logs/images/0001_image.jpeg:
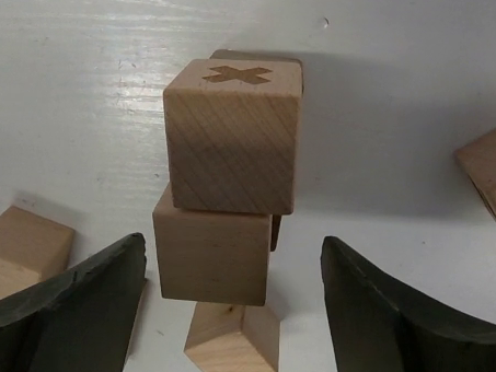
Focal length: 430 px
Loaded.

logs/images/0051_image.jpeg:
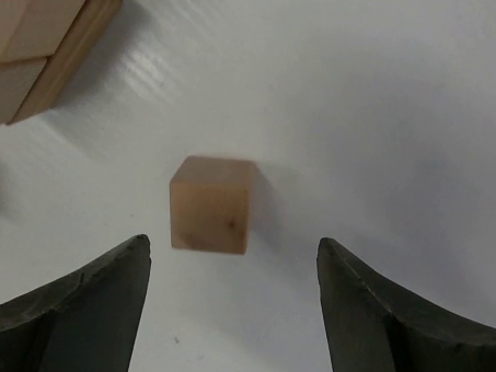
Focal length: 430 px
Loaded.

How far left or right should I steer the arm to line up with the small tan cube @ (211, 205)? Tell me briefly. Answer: Around 0.3 in to the left.
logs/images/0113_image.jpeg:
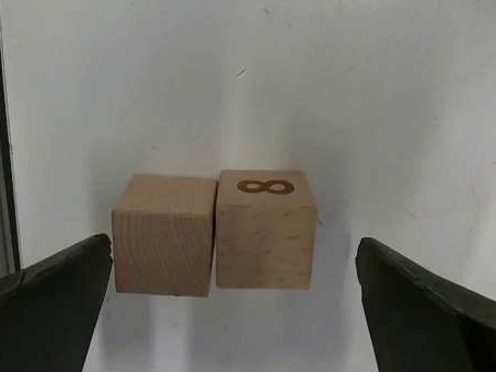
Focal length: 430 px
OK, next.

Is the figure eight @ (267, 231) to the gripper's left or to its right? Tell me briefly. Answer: right
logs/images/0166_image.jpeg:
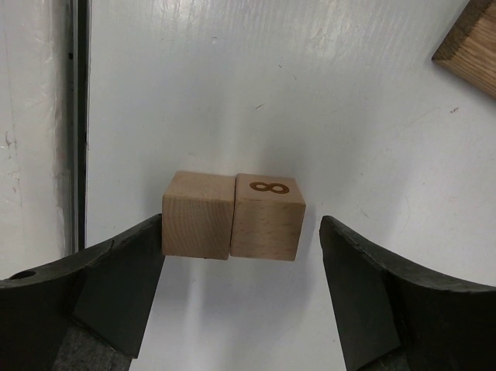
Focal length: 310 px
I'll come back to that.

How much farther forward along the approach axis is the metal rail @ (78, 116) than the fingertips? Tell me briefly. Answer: 1.2 in along the approach axis.
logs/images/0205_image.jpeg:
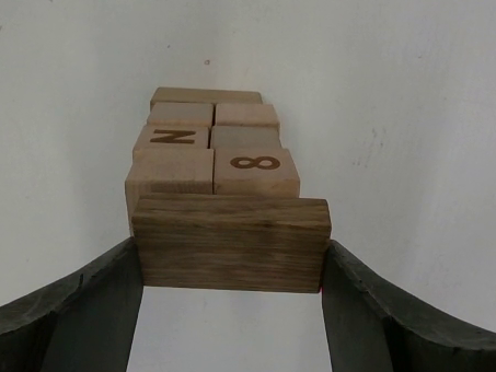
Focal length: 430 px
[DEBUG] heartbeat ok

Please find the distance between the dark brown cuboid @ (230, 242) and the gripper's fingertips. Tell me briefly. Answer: Looks like 0.5 in.
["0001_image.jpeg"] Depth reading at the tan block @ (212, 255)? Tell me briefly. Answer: Roughly 4.4 in.
